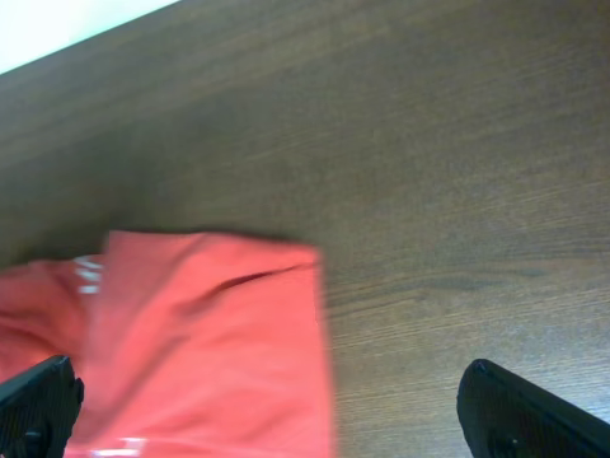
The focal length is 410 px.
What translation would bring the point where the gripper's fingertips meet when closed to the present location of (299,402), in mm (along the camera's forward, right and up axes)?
(273, 3, -120)

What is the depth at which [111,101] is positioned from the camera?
0.495 m

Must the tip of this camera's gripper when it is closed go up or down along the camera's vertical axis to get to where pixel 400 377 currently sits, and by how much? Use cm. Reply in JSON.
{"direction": "down", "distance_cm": 9.3}

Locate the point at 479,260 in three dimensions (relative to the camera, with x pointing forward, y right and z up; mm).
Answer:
(375, 152, -27)

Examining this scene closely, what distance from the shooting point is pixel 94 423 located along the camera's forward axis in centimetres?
37.8

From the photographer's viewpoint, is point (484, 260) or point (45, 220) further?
point (45, 220)

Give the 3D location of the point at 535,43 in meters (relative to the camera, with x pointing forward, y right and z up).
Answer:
(0.411, 0.219, 0.177)

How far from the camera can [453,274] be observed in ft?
1.236

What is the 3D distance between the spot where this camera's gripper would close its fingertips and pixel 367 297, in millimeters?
299

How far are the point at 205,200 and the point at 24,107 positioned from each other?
0.313 metres

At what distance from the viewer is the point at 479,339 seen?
0.361 metres

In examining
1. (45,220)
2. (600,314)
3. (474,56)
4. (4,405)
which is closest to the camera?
(4,405)

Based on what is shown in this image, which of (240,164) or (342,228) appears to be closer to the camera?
(342,228)

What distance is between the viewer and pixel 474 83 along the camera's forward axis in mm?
413

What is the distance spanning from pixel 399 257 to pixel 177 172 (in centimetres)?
25.6

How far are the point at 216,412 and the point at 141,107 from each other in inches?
13.99

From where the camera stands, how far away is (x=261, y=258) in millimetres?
389

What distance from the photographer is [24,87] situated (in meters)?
0.529

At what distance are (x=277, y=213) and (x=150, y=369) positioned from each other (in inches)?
7.69

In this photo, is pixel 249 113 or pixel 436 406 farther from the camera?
pixel 249 113

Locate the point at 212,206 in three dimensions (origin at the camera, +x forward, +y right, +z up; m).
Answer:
(0.436, -0.099, 0.024)

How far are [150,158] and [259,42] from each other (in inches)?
7.25

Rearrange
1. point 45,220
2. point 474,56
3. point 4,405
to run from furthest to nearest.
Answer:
point 45,220, point 474,56, point 4,405

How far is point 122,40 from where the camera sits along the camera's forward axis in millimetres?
513

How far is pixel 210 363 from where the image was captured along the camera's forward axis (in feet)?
1.215

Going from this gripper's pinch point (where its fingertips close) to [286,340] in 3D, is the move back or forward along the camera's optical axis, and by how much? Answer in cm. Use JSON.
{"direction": "forward", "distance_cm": 27.5}

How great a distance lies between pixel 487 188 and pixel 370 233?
4.38 inches
